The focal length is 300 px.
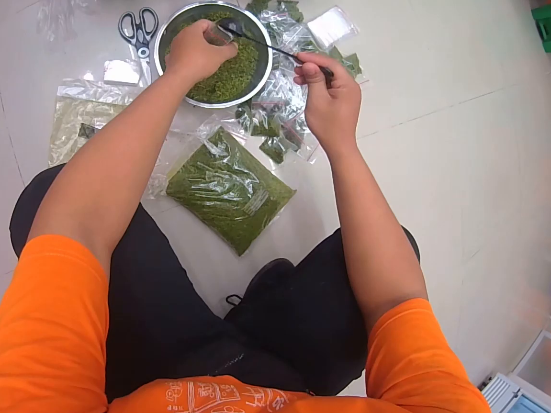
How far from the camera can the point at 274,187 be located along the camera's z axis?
618mm

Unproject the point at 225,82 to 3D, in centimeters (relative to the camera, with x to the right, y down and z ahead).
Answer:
(-9.5, -24.8, 55.1)

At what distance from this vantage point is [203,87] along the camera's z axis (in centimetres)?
54.3

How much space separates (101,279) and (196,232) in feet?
1.336

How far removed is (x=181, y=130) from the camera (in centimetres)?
55.8

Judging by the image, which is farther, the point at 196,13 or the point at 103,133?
the point at 196,13

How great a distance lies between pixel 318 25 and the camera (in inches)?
24.59

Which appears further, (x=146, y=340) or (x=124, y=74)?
(x=124, y=74)

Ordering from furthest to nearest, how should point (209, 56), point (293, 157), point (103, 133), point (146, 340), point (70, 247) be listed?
point (293, 157)
point (209, 56)
point (146, 340)
point (103, 133)
point (70, 247)

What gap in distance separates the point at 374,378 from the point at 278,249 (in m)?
0.430

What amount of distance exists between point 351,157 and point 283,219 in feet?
1.112

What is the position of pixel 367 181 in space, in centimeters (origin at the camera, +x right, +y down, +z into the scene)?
(12.1, -3.1, 37.3)

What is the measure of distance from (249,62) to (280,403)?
595mm

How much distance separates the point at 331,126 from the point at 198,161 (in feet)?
1.034

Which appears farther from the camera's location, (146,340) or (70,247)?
(146,340)

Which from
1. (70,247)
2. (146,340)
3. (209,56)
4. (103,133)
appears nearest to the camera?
(70,247)

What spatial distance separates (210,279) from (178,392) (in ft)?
1.385

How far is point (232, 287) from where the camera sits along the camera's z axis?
0.664m

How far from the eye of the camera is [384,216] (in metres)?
0.368

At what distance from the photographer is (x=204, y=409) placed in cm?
21.2

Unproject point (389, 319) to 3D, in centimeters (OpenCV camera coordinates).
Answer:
(14.2, 13.6, 32.3)

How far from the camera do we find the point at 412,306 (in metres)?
0.318

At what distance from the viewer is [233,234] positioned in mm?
605
